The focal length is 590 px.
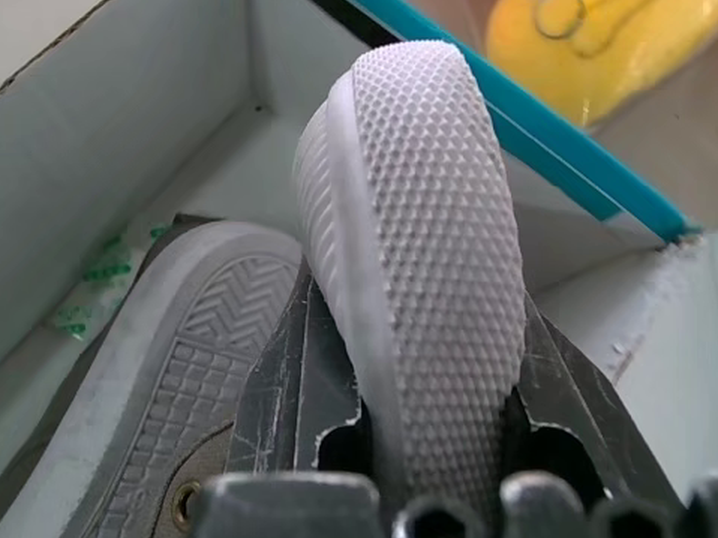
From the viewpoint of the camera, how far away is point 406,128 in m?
0.066

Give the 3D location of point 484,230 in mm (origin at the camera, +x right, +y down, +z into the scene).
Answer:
(13, -4, 63)

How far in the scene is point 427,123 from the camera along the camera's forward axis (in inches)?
2.59

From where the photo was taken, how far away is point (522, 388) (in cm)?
6.2

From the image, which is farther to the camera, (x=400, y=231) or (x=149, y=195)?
(x=149, y=195)

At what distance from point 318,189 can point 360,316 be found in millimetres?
18

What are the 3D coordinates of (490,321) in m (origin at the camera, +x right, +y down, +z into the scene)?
(0.014, 0.005, 0.062)

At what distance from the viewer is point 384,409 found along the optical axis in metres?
0.060

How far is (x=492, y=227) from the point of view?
0.208 ft

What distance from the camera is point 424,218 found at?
0.204 ft

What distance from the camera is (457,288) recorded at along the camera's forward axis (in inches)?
2.41

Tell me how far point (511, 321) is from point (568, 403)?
1.0 cm

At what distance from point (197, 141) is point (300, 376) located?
5.89 inches

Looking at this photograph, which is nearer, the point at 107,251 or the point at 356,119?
the point at 356,119

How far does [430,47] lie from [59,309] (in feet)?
0.492

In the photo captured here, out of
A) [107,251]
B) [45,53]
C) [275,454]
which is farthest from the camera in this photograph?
[107,251]

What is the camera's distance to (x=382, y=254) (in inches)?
2.41

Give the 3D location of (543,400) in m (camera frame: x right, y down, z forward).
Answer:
(0.019, 0.014, 0.061)

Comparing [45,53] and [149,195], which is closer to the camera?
[45,53]

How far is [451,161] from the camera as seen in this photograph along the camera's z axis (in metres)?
0.064

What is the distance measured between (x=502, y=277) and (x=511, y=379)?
11 mm

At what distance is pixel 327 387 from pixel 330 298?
1.1 centimetres

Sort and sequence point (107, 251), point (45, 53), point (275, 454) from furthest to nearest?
1. point (107, 251)
2. point (45, 53)
3. point (275, 454)
